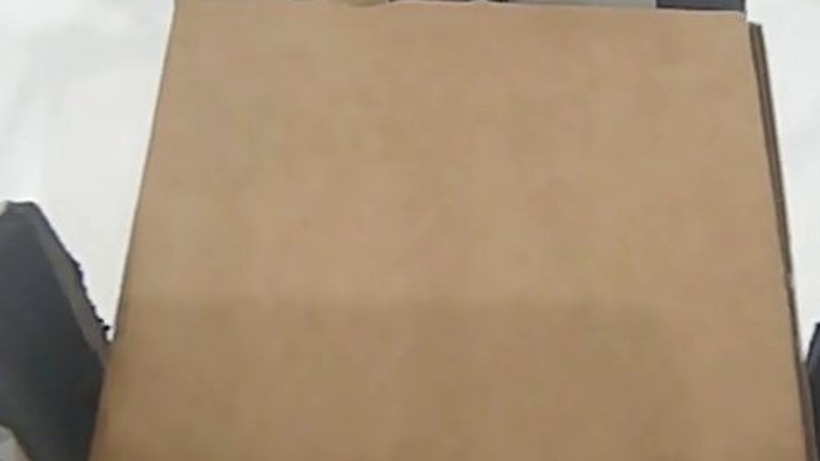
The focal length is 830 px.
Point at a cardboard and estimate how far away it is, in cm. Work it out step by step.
Pixel: (460, 345)
Edges: (132, 233), (788, 261)
Apparent size = √((788 - 132)² + (261 - 233)²) = 657 px
Actual size ≈ 8.1 cm
Depth = focal length × actual size / apparent size = 830 × 8.1 / 657 = 10.2 cm
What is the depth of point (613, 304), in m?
0.10
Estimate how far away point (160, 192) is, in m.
0.10
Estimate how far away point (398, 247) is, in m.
0.10
